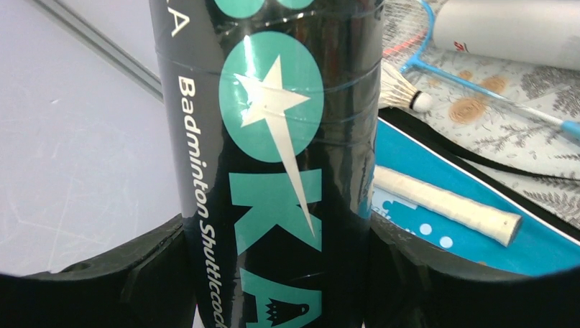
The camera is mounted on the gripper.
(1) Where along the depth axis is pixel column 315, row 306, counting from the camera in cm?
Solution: Approx. 8.9 cm.
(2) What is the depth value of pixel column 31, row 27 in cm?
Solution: Approx. 49.3 cm.
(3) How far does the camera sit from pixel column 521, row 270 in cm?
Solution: Approx. 26.8 cm.
